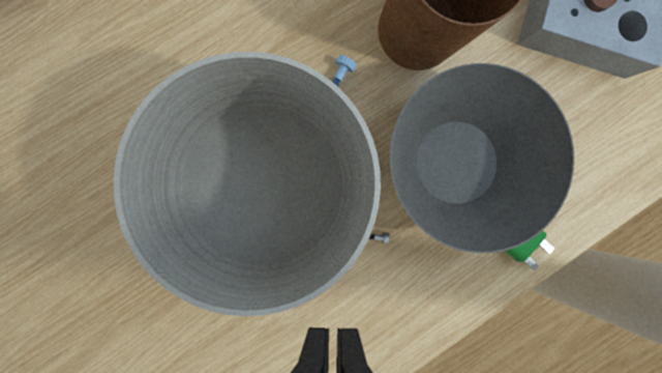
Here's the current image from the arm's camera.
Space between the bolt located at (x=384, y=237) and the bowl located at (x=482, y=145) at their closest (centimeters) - 4.4 cm
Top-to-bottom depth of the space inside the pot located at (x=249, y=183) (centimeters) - 13.2 cm
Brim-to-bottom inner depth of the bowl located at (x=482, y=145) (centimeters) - 6.3 cm
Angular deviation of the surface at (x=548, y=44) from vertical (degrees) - 0°
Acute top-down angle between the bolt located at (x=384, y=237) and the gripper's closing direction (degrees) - 3°
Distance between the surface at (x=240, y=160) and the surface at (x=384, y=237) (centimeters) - 15.3 cm
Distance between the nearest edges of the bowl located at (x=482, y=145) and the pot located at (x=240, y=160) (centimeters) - 2.2 cm
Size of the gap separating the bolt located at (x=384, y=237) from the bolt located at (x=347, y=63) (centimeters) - 13.0 cm
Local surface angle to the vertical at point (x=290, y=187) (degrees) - 90°
